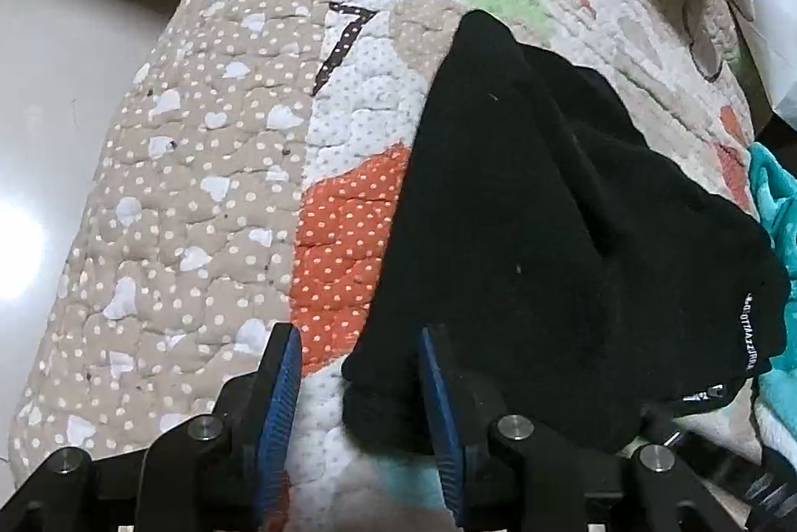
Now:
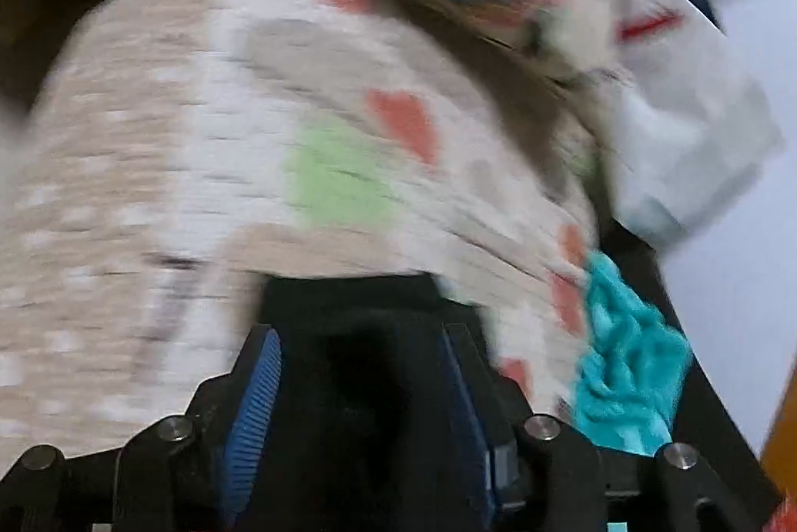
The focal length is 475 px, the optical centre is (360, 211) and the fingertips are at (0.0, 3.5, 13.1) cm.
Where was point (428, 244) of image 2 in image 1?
[591, 62]
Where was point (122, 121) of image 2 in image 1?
out of view
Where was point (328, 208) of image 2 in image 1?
[491, 1]
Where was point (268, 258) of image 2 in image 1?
[436, 18]
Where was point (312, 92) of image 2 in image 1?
out of view
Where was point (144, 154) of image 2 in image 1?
out of view
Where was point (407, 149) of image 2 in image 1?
out of view
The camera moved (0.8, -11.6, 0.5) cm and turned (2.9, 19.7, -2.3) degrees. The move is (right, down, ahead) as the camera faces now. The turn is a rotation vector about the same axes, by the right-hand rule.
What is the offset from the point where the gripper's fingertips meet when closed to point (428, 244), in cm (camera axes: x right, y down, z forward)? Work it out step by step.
Match in image 1: (591, 62)
Lens distortion: too large to triangulate
Depth ≈ 36.2 cm
Right of the camera = (x − centre x) × depth / focal length = (428 − 360) × 36.2 / 475 = 5.2 cm
Down from the camera = (y − centre y) × depth / focal length = (244 − 211) × 36.2 / 475 = 2.5 cm
Offset = (right, down, depth) − fingertips = (5.2, 2.5, 36.2) − (0.0, 3.5, 13.1) = (5.2, -1.0, 23.1) cm
Would closing now pinch that exact spot? no
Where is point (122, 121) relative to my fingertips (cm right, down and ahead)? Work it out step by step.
Match in image 1: out of view, so can't triangulate
Depth ≈ 23.0 cm
Right of the camera ≈ -12.9 cm
Down from the camera ≈ -4.8 cm
Offset = (right, down, depth) − fingertips = (-12.9, -4.8, 23.0) − (0.0, 3.5, 13.1) = (-12.9, -8.3, 9.9) cm
Would closing now pinch that exact spot? no
